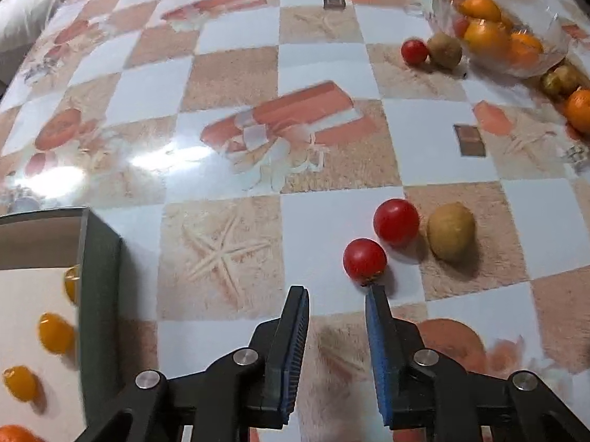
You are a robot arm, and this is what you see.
> What's the cherry tomato at 365,260's width? Roughly is fine. Write numbers in words.
two centimetres
> Okay, the tabletop at 240,74 versus the cherry tomato at 365,260: which one's closer to the camera?
the cherry tomato
> Please report the distance between the lens and the box at 98,274. Roughly is fine. Write numbers in words.
twelve centimetres
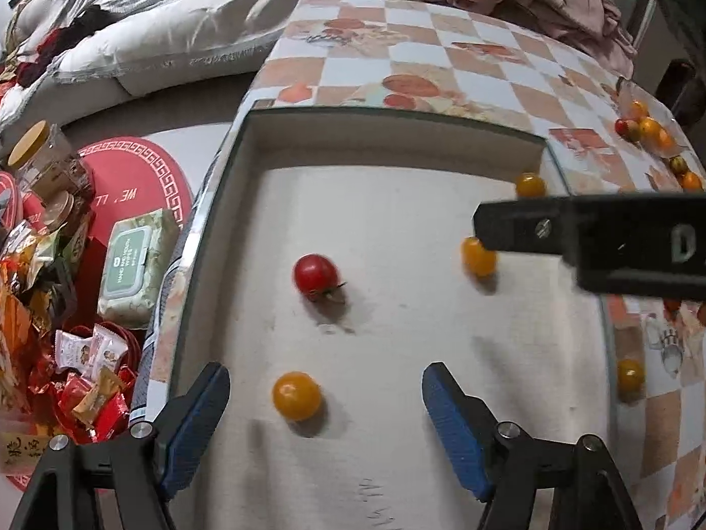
> Okay, the orange-yellow tomato at 478,257 versus the green wet-wipe pack at 135,267: which one's closer to the camera?
the orange-yellow tomato
> Please report the distance between the lens and the glossy red cherry tomato at 316,274. Roughly is fine. Write numbers in words.
fourteen centimetres
